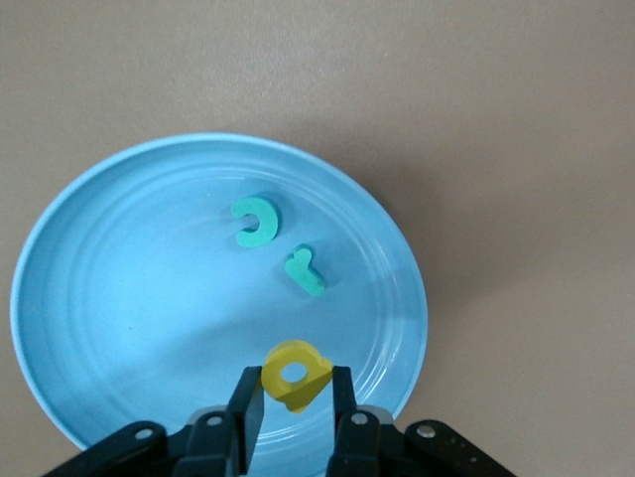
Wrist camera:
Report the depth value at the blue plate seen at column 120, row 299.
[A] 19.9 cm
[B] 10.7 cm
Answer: [A] 19.9 cm
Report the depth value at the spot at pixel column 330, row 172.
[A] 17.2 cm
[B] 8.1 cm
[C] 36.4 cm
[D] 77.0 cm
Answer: [A] 17.2 cm
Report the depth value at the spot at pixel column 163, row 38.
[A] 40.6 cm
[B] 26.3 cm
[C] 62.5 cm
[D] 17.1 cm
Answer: [D] 17.1 cm
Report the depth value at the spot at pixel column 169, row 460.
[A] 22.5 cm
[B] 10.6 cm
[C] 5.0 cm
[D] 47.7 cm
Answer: [B] 10.6 cm
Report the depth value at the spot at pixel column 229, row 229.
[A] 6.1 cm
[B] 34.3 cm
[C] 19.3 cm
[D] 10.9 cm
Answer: [C] 19.3 cm
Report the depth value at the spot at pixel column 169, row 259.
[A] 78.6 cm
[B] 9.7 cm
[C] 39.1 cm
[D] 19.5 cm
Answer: [D] 19.5 cm
